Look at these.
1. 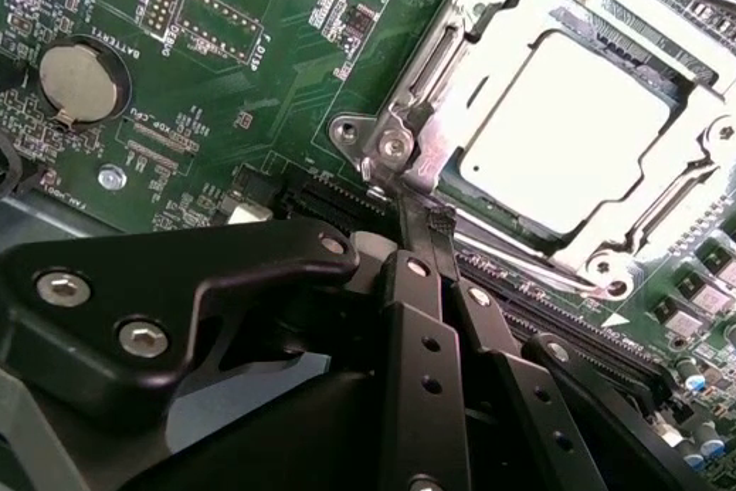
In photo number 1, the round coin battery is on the left.
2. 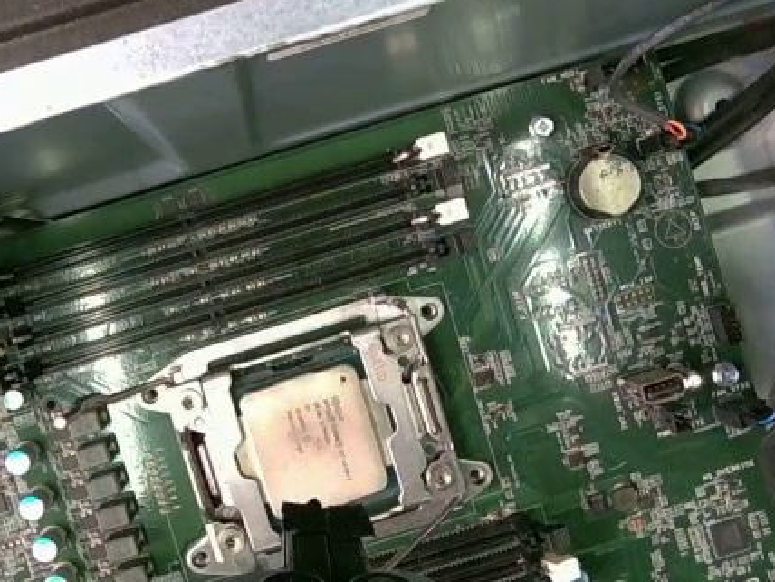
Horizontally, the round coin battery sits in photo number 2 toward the right.
